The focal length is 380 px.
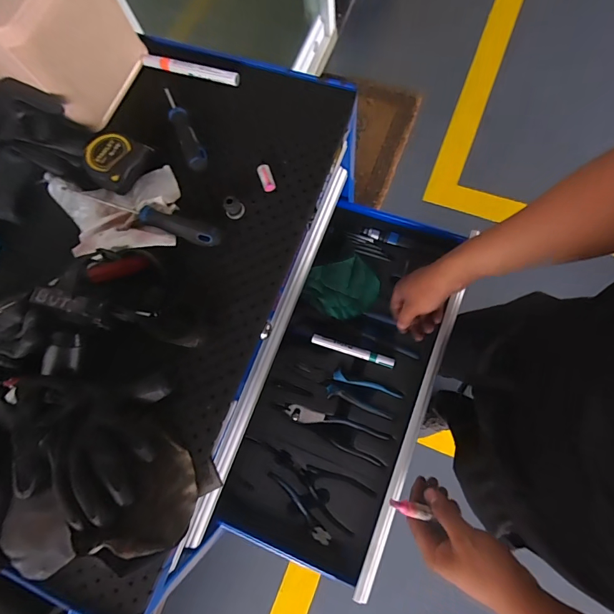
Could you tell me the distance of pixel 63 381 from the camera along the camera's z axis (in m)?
0.39

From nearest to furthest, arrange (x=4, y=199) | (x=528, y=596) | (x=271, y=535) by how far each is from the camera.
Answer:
(x=528, y=596)
(x=4, y=199)
(x=271, y=535)

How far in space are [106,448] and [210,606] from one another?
112.3 cm

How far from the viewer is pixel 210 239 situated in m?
0.45

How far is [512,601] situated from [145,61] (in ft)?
2.54

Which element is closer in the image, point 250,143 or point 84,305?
point 84,305

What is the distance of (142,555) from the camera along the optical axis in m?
0.36

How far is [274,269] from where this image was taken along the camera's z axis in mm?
456

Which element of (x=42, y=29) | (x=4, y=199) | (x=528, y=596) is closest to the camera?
(x=528, y=596)

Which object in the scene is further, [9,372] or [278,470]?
[278,470]

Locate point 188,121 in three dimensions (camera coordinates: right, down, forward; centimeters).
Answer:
(-15.5, -24.1, 49.5)

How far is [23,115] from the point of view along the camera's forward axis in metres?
0.46

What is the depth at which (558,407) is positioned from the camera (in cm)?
33.5

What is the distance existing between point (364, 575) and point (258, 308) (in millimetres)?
423

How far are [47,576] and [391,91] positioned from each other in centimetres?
166.3

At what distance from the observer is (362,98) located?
5.061 ft

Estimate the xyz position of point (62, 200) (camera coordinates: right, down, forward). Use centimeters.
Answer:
(-31.2, -13.5, 48.4)

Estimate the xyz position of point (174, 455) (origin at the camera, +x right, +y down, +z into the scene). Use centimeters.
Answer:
(-14.2, 15.8, 40.7)

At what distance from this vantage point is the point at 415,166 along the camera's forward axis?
148.3 cm

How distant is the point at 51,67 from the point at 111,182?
13.5 cm

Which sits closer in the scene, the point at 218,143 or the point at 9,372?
the point at 9,372

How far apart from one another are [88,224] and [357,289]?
0.41 m

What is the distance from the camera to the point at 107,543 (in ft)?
1.17
